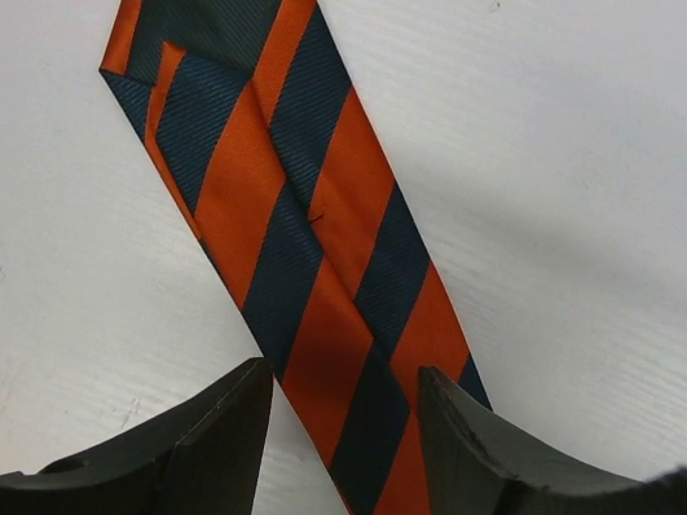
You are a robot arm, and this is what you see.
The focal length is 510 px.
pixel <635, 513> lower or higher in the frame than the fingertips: lower
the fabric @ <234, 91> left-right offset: 1.4 inches to the left
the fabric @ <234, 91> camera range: 6.3 inches
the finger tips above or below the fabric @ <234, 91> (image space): below
